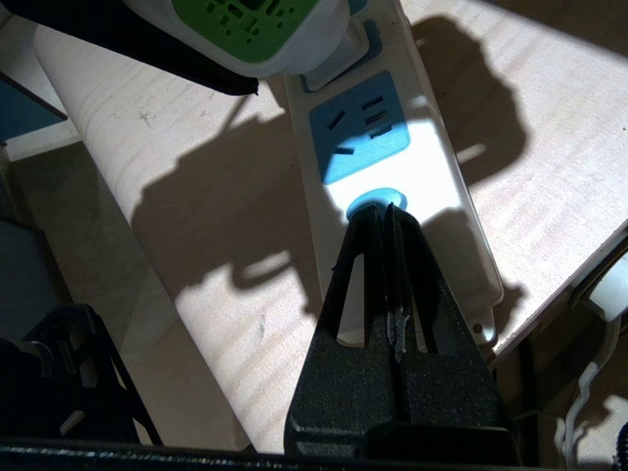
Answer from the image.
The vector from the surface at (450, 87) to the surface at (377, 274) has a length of 11.7 cm.
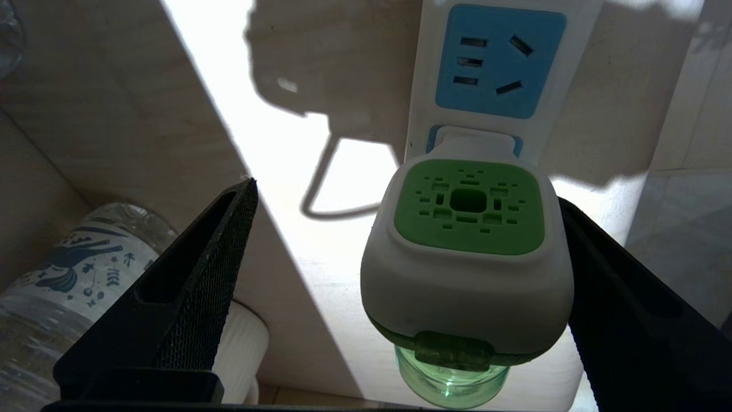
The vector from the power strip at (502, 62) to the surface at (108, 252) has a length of 23.8 cm.
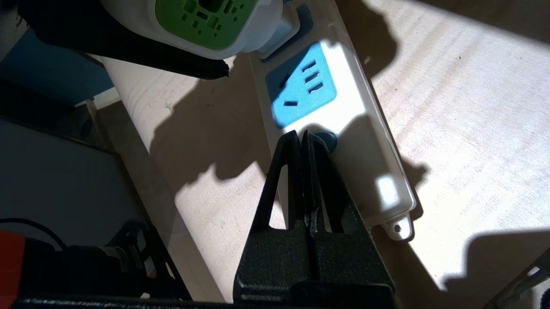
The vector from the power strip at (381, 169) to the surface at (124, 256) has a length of 41.0 cm.
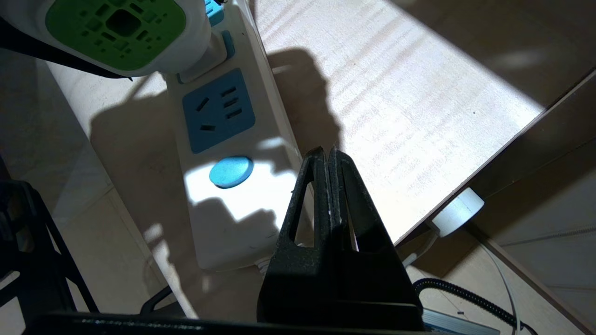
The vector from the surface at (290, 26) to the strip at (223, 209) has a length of 11.9 cm.
